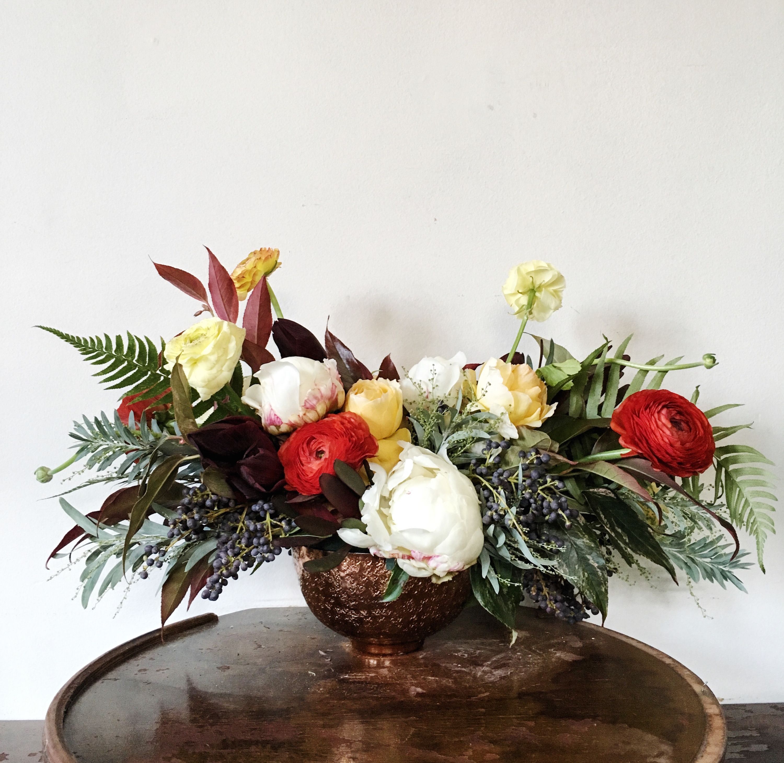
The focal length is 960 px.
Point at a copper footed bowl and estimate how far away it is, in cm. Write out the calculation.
Pixel: (374, 615)
Endpoints: (300, 586), (454, 618)
Size in the image = √((454 - 300)² + (618 - 586)²) = 157 px
True size ≈ 12.8 cm
Depth = focal length × true size / size in the image = 960 × 12.8 / 157 = 78.3 cm
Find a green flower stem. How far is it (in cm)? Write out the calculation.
Pixel: (678, 366)
Endpoints: (593, 363), (717, 363)
Size in the image = 717 - 593 = 124 px
True size ≈ 10.1 cm
Depth = focal length × true size / size in the image = 960 × 10.1 / 124 = 78.2 cm
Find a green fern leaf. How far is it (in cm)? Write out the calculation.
Pixel: (121, 362)
Endpoints: (38, 326), (170, 383)
Size in the image = √((170 - 38)² + (383 - 326)²) = 144 px
True size ≈ 11.4 cm
Depth = focal length × true size / size in the image = 960 × 11.4 / 144 = 76.0 cm
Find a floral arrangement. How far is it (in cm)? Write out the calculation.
Pixel: (404, 458)
Endpoints: (74, 436), (771, 485)
Size in the image = √((771 - 74)² + (485 - 436)²) = 699 px
True size ≈ 55.9 cm
Depth = focal length × true size / size in the image = 960 × 55.9 / 699 = 76.8 cm
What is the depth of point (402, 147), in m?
1.02
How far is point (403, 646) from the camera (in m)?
0.83
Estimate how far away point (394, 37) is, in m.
1.02
